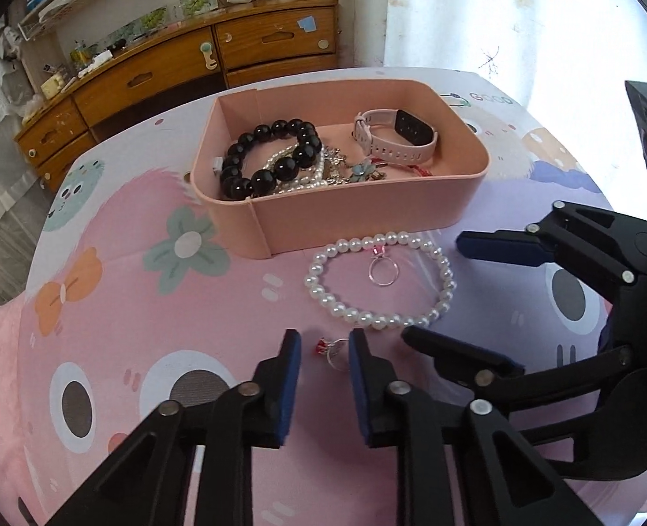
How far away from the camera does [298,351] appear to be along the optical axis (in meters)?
0.10

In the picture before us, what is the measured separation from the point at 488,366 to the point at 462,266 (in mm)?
76

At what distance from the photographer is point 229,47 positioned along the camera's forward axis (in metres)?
0.54

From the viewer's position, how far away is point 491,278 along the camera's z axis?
0.472ft

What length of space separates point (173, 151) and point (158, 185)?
0.05 m

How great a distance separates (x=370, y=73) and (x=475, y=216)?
9.77 inches

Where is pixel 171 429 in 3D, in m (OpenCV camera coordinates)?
(-0.041, 0.045, 0.055)

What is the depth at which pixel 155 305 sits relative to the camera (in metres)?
0.14

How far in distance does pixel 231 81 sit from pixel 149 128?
0.52 metres

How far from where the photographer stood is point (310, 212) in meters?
0.13

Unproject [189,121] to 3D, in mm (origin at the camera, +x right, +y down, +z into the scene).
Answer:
(-151, -159, 250)

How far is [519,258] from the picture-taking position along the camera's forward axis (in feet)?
0.40

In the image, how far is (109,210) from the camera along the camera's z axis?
0.623 feet

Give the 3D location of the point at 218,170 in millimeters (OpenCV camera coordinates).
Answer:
(-69, -61, 163)

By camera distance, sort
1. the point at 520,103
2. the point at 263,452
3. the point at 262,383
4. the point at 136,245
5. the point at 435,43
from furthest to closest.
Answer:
the point at 435,43
the point at 520,103
the point at 136,245
the point at 263,452
the point at 262,383

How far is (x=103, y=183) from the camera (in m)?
0.21

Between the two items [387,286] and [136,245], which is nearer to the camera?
[387,286]

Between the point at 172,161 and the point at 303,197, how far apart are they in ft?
0.57

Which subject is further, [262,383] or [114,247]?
[114,247]

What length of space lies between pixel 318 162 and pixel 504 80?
37.2 cm

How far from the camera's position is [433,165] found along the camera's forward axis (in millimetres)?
190

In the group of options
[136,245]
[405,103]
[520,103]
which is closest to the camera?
[136,245]

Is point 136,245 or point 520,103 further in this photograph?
point 520,103
